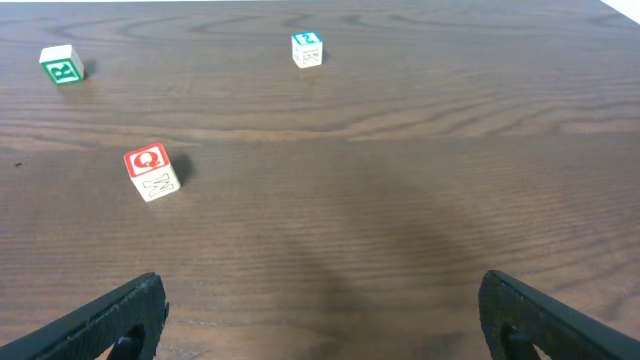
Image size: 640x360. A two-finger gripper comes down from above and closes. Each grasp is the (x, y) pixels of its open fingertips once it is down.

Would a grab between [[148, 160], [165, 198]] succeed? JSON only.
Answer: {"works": true}

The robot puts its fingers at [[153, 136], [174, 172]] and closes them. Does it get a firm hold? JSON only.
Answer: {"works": false, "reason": "finger_hits_object"}

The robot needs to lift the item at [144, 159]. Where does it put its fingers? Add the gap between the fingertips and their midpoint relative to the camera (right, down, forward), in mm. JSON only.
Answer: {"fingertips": [[124, 190], [187, 167]], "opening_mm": 52, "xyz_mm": [-134, 0, 271]}

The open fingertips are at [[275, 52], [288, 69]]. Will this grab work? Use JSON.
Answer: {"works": false, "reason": "misses"}

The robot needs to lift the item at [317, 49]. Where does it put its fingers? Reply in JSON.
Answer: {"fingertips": [[278, 58], [335, 54]]}

